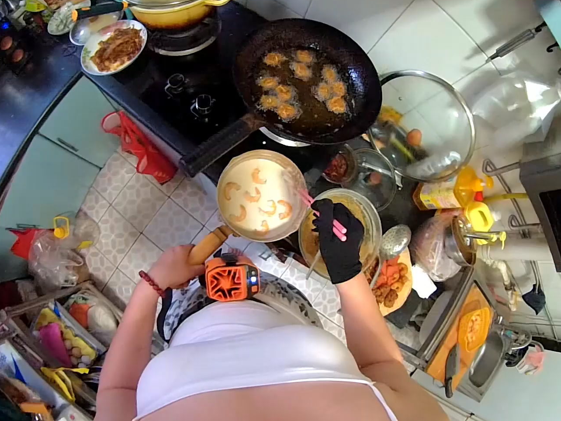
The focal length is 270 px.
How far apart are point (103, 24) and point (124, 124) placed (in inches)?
16.50

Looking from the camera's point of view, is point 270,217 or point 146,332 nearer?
point 146,332

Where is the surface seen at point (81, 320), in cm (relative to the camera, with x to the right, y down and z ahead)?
(-87.8, 49.5, 88.3)

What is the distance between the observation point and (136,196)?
129.8cm

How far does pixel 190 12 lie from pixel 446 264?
91.3cm

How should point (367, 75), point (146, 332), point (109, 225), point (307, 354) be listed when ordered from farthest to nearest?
point (109, 225) → point (367, 75) → point (146, 332) → point (307, 354)

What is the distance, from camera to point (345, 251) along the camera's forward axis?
0.409m

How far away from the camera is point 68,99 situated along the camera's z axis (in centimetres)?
66.9

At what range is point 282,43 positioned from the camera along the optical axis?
0.543 metres

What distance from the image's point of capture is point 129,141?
0.937 meters

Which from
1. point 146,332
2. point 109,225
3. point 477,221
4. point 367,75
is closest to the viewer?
point 146,332

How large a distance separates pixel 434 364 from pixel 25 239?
1.713 meters

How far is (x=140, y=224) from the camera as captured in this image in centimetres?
128.5

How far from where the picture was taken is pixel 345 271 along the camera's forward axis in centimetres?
41.6

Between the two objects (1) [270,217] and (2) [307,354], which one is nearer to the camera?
(2) [307,354]

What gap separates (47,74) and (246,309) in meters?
1.097

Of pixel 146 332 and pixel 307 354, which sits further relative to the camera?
pixel 146 332

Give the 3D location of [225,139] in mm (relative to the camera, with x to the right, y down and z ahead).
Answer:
(-83, -109, 396)

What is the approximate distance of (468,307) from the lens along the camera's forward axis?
80.5 cm

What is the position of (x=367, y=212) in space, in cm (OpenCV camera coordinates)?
(22.3, 0.6, 66.4)

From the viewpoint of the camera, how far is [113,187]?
50.30 inches

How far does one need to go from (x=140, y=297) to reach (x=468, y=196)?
814mm

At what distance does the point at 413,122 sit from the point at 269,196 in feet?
1.630
